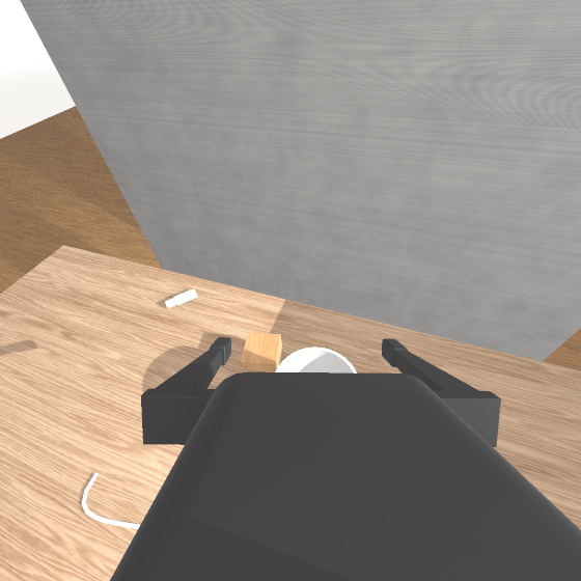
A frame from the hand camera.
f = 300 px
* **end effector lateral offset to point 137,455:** 18.4 centimeters to the left.
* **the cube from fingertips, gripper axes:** 4.3 centimeters to the left; 7.1 centimeters down; 20.5 centimeters forward.
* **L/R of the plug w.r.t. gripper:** Left.
